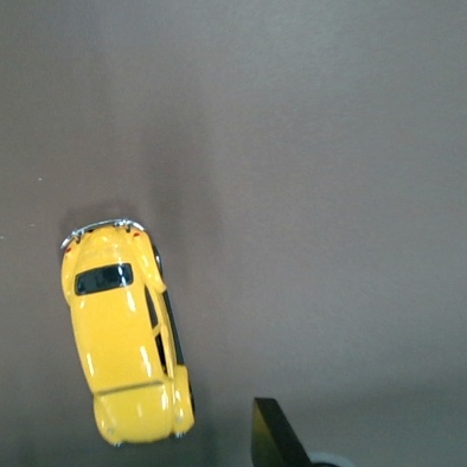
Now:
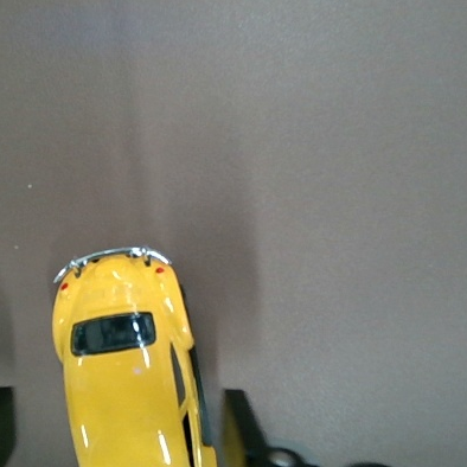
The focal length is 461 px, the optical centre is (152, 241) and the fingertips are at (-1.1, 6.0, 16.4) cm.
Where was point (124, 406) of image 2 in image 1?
[114, 329]
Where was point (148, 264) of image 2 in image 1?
[128, 231]
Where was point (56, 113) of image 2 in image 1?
[56, 124]
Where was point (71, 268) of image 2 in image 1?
[73, 237]
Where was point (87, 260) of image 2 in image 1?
[84, 230]
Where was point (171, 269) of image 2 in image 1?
[145, 233]
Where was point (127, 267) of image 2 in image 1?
[113, 233]
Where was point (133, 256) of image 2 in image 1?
[117, 226]
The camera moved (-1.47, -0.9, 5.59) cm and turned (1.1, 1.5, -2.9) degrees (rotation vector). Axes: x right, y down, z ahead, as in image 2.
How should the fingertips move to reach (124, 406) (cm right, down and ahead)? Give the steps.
Same point in image 1: (114, 329)
Lens distortion: small
Corrected for the turn = (114, 329) rotated by (-1.1, -1.5, 2.9) degrees = (97, 336)
Shift in y = 336 - 406 = -70 px
Pixels from centre = 336 - 241 = 95 px
Depth = (focal length * move down - pixels from centre * move ahead) / shift = (461 * (-0.9) - 95 * 5.59) / (-70) = (-414.9 - 531.05) / (-70) = -945.95 / (-70) = 13.5 cm
Right of the camera = (x - centre x) * depth / focal length = (124 - 152) * 13.5 / 461 = -0.8 cm
Down from the camera = (y - centre y) * depth / focal length = (406 - 241) * 13.5 / 461 = 4.8 cm
From the fingertips = (right, down, depth) - fingertips = (-0.8, 4.8, 13.5) - (-1.1, 6.0, 16.4) = (0.3, -1.2, -2.9) cm
Would closing now pinch that exact spot? maybe
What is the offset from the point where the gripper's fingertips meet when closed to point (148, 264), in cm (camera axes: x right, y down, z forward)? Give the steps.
Same point in image 1: (128, 231)
Lens distortion: small
Corrected for the turn = (128, 231) rotated by (-1.1, -1.5, 2.9) degrees = (116, 238)
Shift in x = 116 - 148 = -32 px
Pixels from centre = 116 - 152 = -36 px
Depth = (focal length * move right - pixels from centre * move ahead) / shift = (461 * (-1.47) - (-36) * 5.59) / (-32) = (-677.67 - (-201.24)) / (-32) = -476.43 / (-32) = 14.9 cm
Right of the camera = (x - centre x) * depth / focal length = (148 - 152) * 14.9 / 461 = -0.1 cm
Down from the camera = (y - centre y) * depth / focal length = (264 - 241) * 14.9 / 461 = 0.7 cm
From the fingertips = (right, down, depth) - fingertips = (-0.1, 0.7, 14.9) - (-1.1, 6.0, 16.4) = (1.0, -5.3, -1.5) cm
Would closing now pinch that exact spot? no
